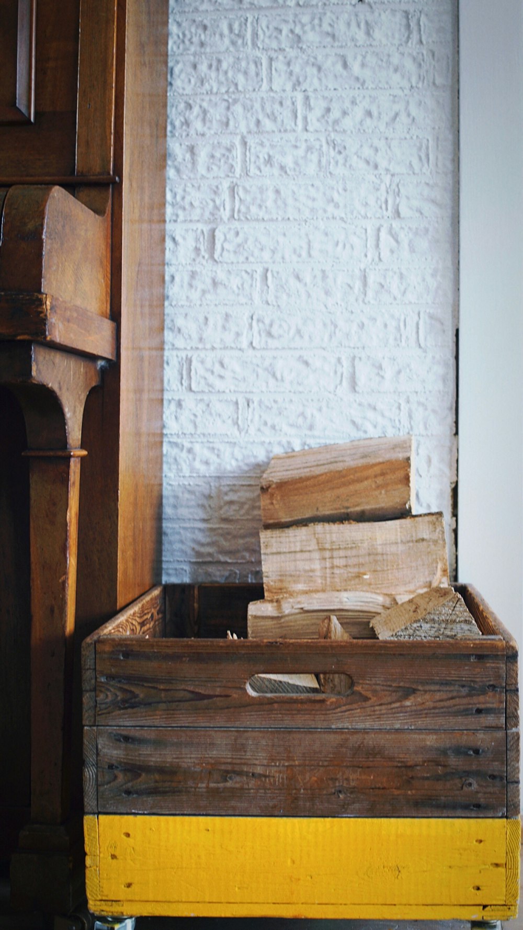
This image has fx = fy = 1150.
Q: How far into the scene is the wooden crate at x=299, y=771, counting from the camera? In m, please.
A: 1.14
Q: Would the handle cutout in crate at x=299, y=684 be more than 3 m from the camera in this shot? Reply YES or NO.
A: NO.
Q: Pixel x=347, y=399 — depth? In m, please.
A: 1.51
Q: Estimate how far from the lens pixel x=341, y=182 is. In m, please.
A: 1.51
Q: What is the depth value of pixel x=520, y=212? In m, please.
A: 1.48
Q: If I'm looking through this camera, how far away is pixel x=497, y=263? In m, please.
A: 1.48
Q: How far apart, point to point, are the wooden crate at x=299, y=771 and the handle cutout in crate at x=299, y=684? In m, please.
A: 0.12
